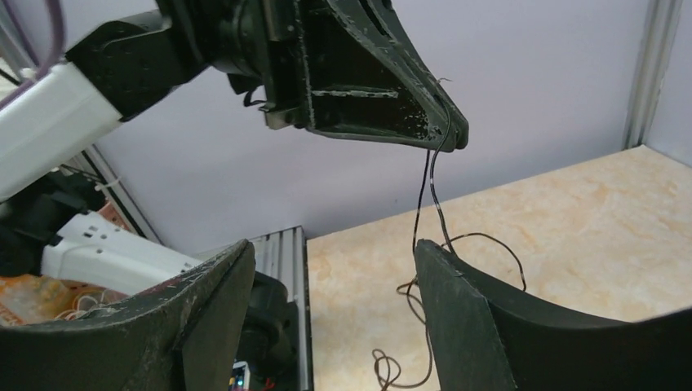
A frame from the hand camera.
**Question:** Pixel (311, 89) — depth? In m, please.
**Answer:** 0.187 m

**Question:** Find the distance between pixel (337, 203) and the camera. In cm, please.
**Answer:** 74.3 cm

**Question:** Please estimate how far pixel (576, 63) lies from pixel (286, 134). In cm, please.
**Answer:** 55.4 cm

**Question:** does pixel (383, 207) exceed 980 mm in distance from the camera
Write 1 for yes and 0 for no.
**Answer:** 0

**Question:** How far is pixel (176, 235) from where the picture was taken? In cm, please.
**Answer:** 73.4 cm

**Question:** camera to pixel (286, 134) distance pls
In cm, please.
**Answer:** 64.9 cm

